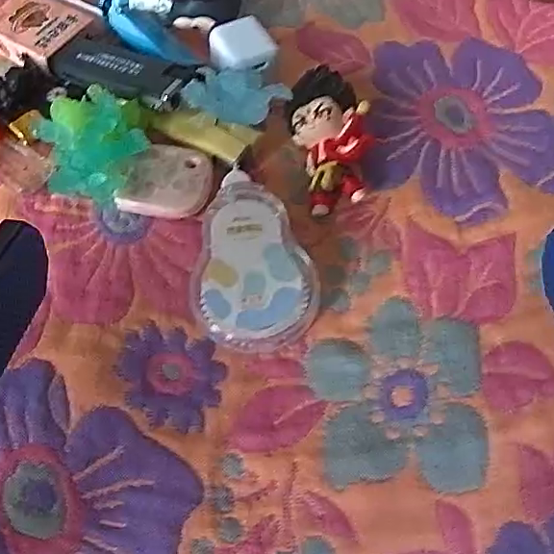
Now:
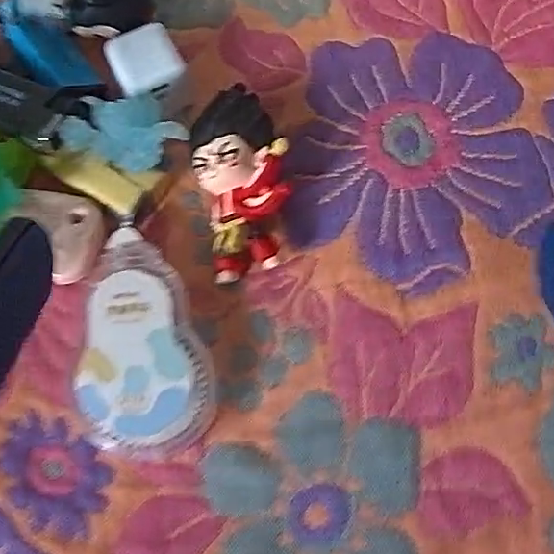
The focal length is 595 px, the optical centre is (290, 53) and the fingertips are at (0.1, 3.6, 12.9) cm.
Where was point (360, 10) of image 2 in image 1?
[410, 19]
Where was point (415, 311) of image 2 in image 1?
[469, 237]
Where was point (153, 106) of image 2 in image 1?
[256, 78]
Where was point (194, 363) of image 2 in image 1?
[301, 270]
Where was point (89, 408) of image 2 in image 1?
[211, 310]
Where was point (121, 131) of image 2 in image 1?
[238, 91]
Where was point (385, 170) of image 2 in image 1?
[438, 135]
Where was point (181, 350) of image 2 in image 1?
[291, 260]
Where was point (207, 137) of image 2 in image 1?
[304, 99]
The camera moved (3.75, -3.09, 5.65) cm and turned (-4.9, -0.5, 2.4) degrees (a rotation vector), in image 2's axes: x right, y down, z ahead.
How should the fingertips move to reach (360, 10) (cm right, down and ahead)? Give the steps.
Match in image 1: (410, 19)
Lens distortion: small
Corrected for the turn = (410, 19) rotated by (4.9, 0.5, -2.4) degrees = (414, -38)
Disparity in x = 414 - 360 = 54 px
Pixels from centre = 414 - 290 = 124 px
Depth = (focal length * move right - pixels from centre * move ahead) / disparity = (595 * 3.75 - 124 * 5.65) / 54 = (2231.25 - 700.6) / 54 = 1530.65 / 54 = 28.3 cm
Right of the camera = (x - centre x) * depth / focal length = (360 - 290) * 28.3 / 595 = 3.3 cm
Down from the camera = (y - centre y) * depth / focal length = (10 - 53) * 28.3 / 595 = -2.0 cm
From the fingertips = (right, down, depth) - fingertips = (3.3, -2.0, 28.3) - (0.1, 3.6, 12.9) = (3.2, -5.6, 15.4) cm
Between the fingers? no
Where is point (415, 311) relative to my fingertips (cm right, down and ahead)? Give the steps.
Match in image 1: (469, 237)
Lens distortion: large, but it mostly cancels out here
Corrected for the turn = (469, 237) rotated by (4.9, 0.5, -2.4) degrees = (477, 175)
Disparity in y = 175 - 311 = -136 px
Pixels from centre = 175 - 53 = 122 px
Depth = (focal length * move down - pixels from centre * move ahead) / disparity = (595 * (-3.09) - 122 * 5.65) / (-136) = (-1838.55 - 689.3) / (-136) = -2527.85 / (-136) = 18.6 cm
Right of the camera: about 4.2 cm
Down from the camera: about 8.8 cm
From the fingertips = (right, down, depth) - fingertips = (4.2, 8.8, 18.6) - (0.1, 3.6, 12.9) = (4.1, 5.2, 5.7) cm
Between the fingers? no
